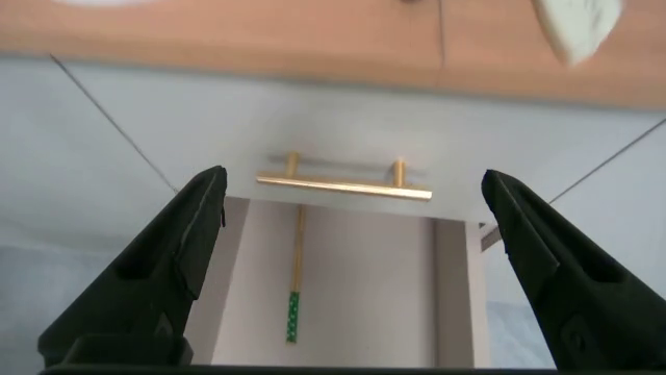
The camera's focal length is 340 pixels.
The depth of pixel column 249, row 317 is 0.52 meters.
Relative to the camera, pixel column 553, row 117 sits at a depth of 0.24 meters.
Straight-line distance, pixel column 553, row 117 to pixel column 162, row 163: 0.34 meters.
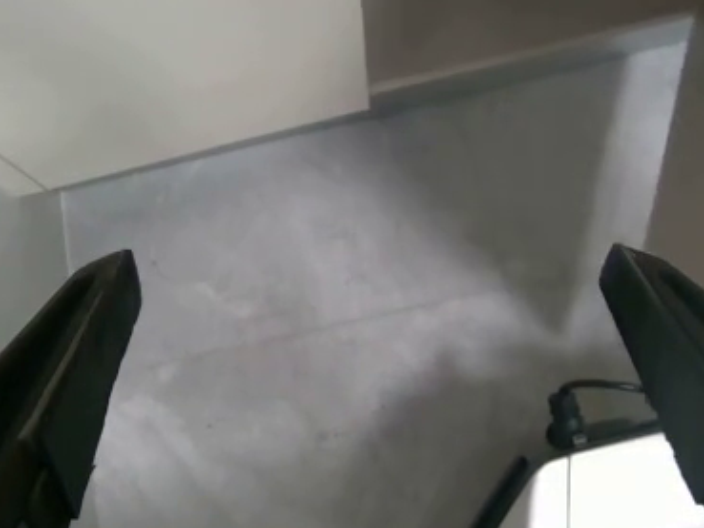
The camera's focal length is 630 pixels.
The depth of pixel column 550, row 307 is 0.77 meters.
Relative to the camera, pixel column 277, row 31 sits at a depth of 0.58 meters.
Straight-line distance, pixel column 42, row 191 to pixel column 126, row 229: 0.12 meters.
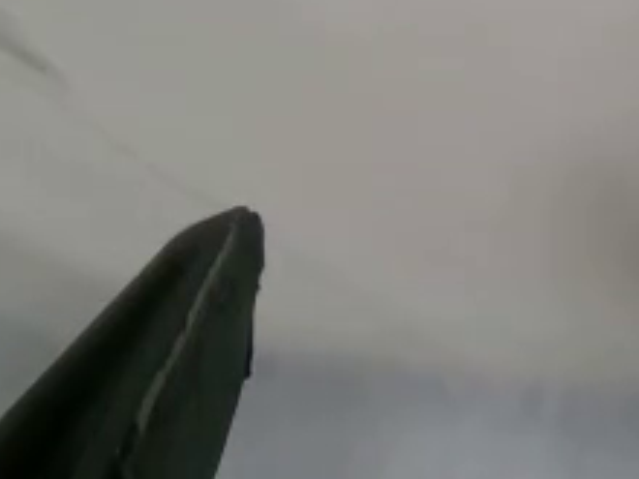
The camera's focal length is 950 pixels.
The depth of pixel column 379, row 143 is 0.39 meters.
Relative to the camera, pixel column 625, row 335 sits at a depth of 0.51 meters.
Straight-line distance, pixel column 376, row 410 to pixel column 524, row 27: 0.66 meters.
